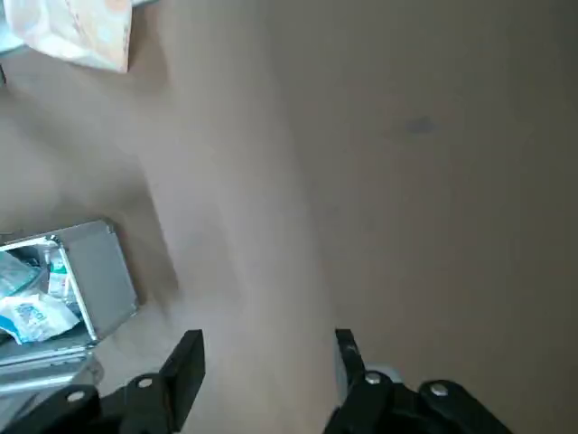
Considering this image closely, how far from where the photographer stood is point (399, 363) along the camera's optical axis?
1.793 ft

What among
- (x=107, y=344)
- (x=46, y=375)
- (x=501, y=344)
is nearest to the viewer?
(x=46, y=375)

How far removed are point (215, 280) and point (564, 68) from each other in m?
0.562

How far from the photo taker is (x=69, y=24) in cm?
41.4

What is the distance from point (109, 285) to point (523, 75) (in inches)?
25.03

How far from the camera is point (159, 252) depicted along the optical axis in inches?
21.98

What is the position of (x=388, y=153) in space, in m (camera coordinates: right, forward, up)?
(0.137, 0.487, 0.091)

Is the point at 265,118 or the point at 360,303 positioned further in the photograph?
the point at 360,303

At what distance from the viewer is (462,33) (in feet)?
1.465

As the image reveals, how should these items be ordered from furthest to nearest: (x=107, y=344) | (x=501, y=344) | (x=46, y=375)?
(x=107, y=344) → (x=501, y=344) → (x=46, y=375)

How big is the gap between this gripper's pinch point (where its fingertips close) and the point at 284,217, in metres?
0.371

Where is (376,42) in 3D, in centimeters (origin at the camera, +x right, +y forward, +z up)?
(11.4, 46.0, 23.4)

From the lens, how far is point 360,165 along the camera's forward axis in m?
0.494

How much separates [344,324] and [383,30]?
42.3 centimetres

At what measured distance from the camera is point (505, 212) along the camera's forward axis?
48.3 centimetres

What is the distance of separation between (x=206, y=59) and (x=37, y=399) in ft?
1.628

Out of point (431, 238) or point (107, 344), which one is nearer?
point (431, 238)

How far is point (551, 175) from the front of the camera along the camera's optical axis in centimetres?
46.7

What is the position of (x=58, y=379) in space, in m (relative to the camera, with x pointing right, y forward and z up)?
(-0.292, 0.437, -0.203)

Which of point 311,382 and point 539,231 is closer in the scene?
point 539,231

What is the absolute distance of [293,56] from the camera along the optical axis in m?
0.476

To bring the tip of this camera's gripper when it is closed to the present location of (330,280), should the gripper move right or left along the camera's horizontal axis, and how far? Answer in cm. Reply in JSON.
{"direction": "right", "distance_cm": 6.9}

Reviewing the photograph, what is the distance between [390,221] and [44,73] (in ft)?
1.842

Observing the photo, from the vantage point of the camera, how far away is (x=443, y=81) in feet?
1.510

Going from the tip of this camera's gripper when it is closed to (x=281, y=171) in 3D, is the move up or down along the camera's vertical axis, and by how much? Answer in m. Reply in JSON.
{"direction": "up", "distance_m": 0.123}

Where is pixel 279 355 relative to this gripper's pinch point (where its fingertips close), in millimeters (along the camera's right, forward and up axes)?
(-9, 413, -169)

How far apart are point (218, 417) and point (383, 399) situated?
0.613m
